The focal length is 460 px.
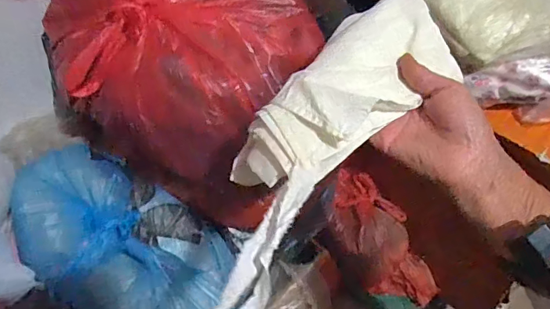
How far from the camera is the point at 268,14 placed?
52.4 cm

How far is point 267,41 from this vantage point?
0.52 metres

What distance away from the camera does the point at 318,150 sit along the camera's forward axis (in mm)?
367

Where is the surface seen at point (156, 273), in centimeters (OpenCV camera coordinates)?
(-13.9, 14.1, 55.1)

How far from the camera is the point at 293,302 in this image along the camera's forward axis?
691 millimetres

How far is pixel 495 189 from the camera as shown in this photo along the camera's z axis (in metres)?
0.35

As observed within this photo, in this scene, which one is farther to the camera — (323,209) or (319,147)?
(323,209)

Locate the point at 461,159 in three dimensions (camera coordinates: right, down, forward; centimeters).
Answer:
(14.7, 0.4, 35.8)

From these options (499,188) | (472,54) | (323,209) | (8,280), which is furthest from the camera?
(323,209)

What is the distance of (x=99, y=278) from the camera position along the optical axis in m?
0.53

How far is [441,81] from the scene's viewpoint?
386 mm

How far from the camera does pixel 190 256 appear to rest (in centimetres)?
60.4

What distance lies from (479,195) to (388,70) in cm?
13.2

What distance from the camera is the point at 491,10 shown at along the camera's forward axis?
46.4cm

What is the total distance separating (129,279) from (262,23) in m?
0.33

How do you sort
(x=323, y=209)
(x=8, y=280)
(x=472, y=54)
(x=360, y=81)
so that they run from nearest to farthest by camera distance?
(x=360, y=81), (x=472, y=54), (x=8, y=280), (x=323, y=209)

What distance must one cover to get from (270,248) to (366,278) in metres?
0.46

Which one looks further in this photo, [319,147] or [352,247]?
[352,247]

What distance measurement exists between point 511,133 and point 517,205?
17.3cm

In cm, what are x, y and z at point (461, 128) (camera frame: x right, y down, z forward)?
(15.1, -2.1, 36.7)

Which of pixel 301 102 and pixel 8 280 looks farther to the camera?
pixel 8 280

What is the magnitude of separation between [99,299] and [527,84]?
20.41 inches

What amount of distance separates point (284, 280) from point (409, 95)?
0.39 meters
